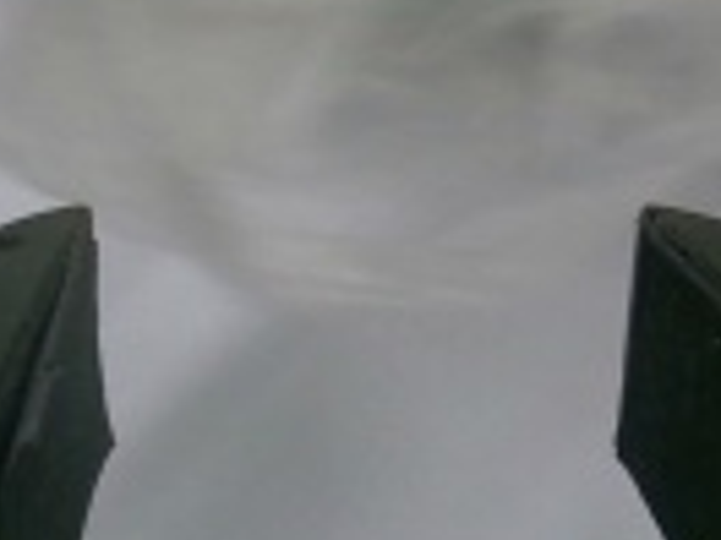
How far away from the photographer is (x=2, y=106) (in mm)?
183

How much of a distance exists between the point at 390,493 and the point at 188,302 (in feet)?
0.14

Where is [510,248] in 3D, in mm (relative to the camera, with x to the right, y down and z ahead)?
(24, -4, 196)

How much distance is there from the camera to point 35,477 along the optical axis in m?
0.08

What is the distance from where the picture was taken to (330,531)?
6.74 inches

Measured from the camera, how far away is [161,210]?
0.594ft

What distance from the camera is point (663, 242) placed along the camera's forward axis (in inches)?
3.87

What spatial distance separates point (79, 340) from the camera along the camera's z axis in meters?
0.09

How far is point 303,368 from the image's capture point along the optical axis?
0.592 ft

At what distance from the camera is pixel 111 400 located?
171 millimetres

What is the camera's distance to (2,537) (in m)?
0.07

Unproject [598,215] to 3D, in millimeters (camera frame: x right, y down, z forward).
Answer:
(39, -9, 202)

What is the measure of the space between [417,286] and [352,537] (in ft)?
0.14

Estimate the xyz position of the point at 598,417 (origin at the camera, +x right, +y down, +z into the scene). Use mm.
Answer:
(36, 23, 190)
